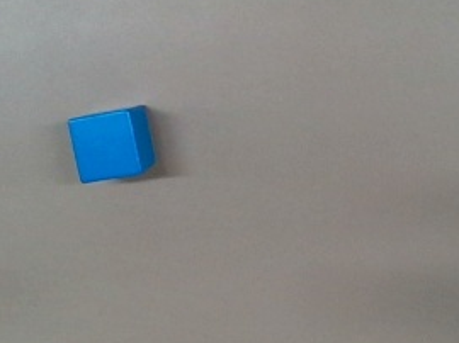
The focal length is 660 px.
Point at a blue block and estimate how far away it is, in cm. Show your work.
Pixel: (113, 141)
Opposite edges: (74, 152), (151, 138)
Size in the image = √((151 − 74)² + (152 − 138)²) = 78 px
Real size ≈ 6.0 cm
Distance from the camera = focal length × real size ÷ size in the image = 660 × 6.0 ÷ 78 = 50.8 cm
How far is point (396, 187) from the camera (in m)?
0.53
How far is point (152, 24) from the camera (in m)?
0.52
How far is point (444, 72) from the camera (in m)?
0.51
